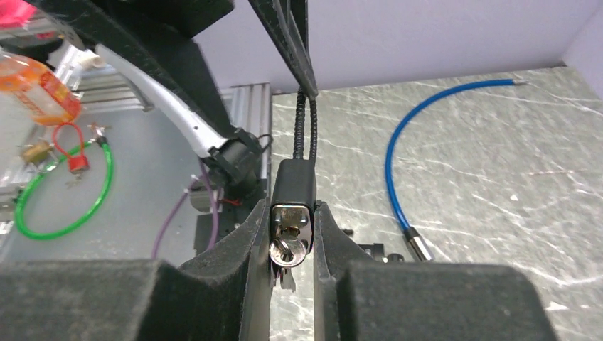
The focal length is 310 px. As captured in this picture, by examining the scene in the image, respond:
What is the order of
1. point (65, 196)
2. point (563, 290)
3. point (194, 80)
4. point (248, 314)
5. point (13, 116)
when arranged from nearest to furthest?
1. point (248, 314)
2. point (194, 80)
3. point (563, 290)
4. point (65, 196)
5. point (13, 116)

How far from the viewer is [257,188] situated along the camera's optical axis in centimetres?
57.5

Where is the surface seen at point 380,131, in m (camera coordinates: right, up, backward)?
(0.153, 0.079, -0.648)

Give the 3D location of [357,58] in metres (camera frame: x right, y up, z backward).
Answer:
(0.115, 0.253, -0.705)

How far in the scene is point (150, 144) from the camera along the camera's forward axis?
0.680m

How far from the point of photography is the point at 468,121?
0.644m

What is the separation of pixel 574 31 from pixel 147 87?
87.9cm

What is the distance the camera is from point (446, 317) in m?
0.030

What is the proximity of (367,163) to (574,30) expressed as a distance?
22.38 inches

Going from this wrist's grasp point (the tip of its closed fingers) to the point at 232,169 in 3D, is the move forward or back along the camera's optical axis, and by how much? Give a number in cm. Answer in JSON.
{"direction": "forward", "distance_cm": 31.7}

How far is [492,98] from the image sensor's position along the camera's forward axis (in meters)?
0.675

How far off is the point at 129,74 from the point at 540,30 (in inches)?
32.34

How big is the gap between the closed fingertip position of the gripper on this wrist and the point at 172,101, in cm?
33.8

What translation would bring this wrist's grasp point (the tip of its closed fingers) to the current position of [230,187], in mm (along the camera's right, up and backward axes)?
(-126, -12, -379)

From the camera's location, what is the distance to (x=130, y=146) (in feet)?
2.238

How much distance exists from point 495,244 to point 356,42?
1.569 feet

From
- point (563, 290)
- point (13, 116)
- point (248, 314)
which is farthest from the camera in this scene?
point (13, 116)

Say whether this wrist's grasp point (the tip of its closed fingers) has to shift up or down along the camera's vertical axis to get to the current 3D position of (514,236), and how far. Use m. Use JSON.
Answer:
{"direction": "down", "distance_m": 0.093}

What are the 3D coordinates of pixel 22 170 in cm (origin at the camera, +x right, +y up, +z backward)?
(-62.8, -0.4, -67.3)

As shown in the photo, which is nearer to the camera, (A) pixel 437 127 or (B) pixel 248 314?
(B) pixel 248 314

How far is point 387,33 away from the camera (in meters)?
0.661

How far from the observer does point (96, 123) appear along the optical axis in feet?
2.356

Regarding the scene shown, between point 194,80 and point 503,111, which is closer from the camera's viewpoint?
point 194,80

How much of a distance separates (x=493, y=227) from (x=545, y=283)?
0.333 ft

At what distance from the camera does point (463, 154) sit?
59.9 cm

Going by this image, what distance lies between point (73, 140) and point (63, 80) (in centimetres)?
27.2

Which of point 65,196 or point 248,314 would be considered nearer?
point 248,314
